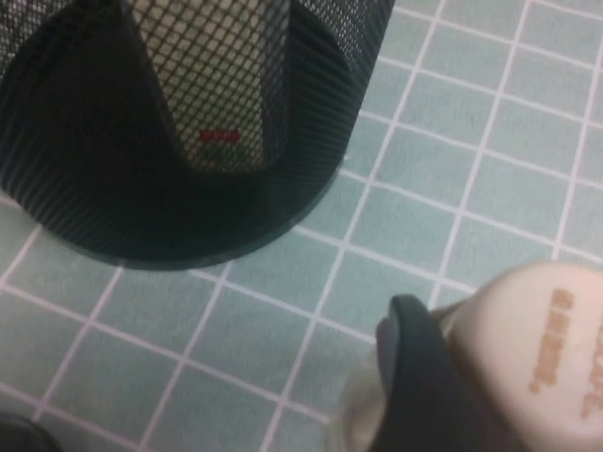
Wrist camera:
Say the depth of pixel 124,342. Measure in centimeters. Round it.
~27 cm
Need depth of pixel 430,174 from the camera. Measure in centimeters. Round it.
~31 cm
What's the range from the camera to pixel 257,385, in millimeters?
~265 mm
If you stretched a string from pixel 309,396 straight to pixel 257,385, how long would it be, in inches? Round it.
~1 in
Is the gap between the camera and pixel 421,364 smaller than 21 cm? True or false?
True
